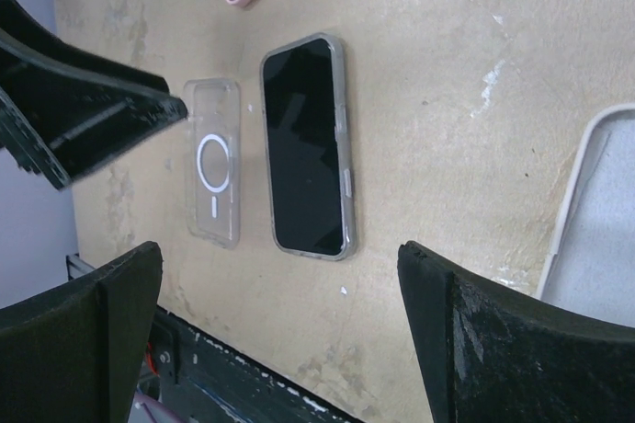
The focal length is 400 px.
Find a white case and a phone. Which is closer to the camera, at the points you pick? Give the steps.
White case: at (613, 211), depth: about 17.1 cm
Phone: at (307, 147), depth: about 28.0 cm
Comparison: 17.1 < 28.0
Closer: white case
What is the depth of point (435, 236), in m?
0.234
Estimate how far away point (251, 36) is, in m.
0.320
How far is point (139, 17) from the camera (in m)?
0.443
